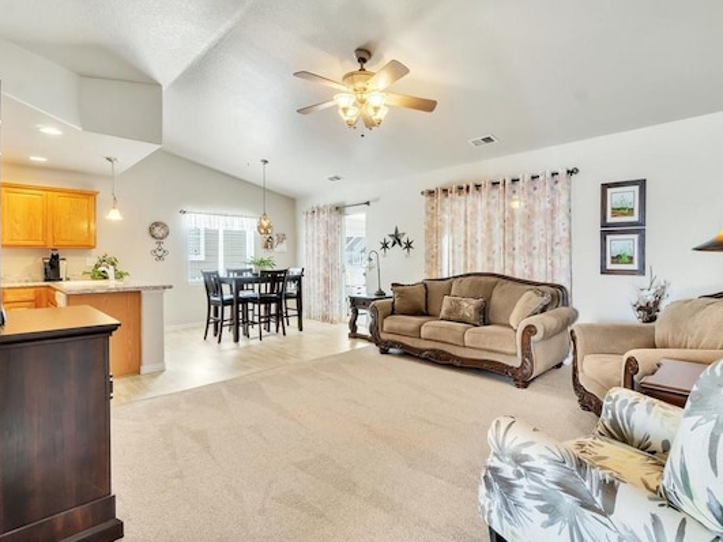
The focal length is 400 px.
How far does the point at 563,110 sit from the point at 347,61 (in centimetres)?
211

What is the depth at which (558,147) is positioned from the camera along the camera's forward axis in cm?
448

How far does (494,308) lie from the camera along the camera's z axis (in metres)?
4.50

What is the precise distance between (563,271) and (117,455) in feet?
14.4

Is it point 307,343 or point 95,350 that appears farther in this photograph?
point 307,343

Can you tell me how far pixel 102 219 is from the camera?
641cm

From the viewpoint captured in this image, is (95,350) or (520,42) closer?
(95,350)

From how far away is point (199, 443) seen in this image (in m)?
2.70

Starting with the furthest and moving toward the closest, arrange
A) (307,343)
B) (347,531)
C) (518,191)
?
(307,343), (518,191), (347,531)

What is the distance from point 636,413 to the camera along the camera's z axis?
1.56 m

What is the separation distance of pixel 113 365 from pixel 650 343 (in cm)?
498

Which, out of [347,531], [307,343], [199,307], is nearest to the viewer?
[347,531]

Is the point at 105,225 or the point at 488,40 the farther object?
the point at 105,225

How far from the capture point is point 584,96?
3463 mm

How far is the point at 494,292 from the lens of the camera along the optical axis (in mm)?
4599

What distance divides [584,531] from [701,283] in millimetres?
3553

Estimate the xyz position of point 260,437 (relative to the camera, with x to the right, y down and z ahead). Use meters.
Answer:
(-0.68, 1.14, 2.74)

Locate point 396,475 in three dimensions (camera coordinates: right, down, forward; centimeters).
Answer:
(20, 115, 221)

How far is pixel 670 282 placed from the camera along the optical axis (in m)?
3.68

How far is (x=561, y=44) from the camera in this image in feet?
9.41

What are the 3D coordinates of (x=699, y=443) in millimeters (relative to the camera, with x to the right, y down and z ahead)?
(765, 390, 849)

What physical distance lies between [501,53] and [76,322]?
333 cm

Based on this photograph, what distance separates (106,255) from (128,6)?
174 inches
